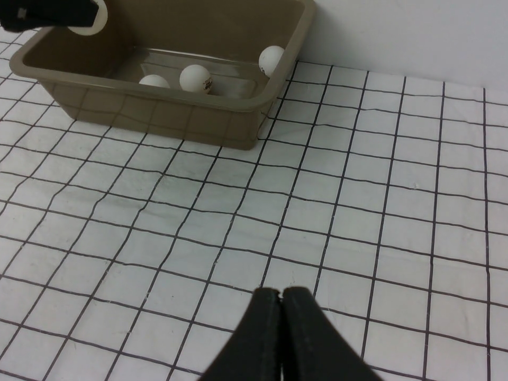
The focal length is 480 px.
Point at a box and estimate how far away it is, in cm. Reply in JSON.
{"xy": [171, 114], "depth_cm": 51.9}
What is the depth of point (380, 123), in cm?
56.7
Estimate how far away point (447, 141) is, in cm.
54.2
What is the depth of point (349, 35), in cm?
60.8
